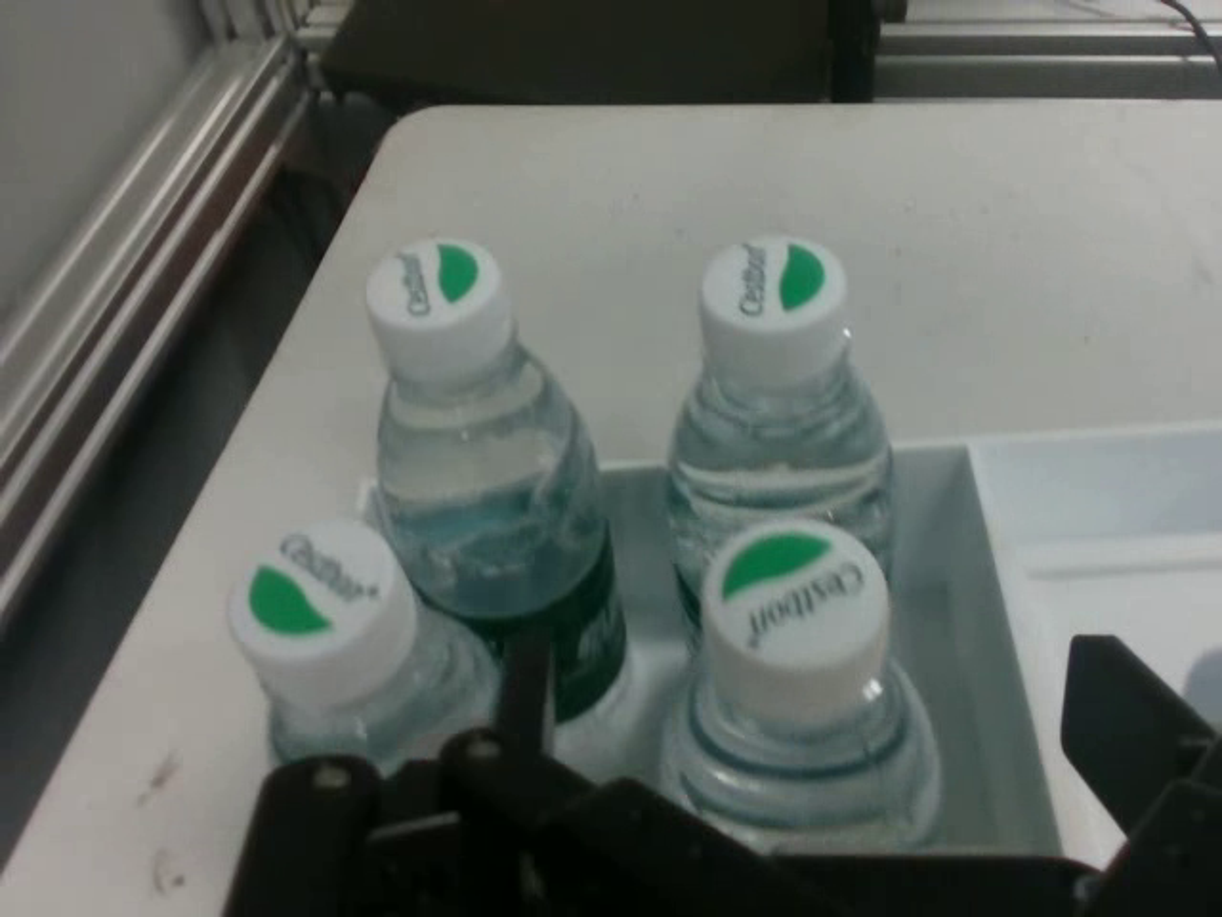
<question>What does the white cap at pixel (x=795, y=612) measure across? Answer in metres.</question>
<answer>Something like 0.031 m.</answer>
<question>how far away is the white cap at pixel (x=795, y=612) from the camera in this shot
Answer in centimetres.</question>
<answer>Somewhere near 19.4 cm.</answer>
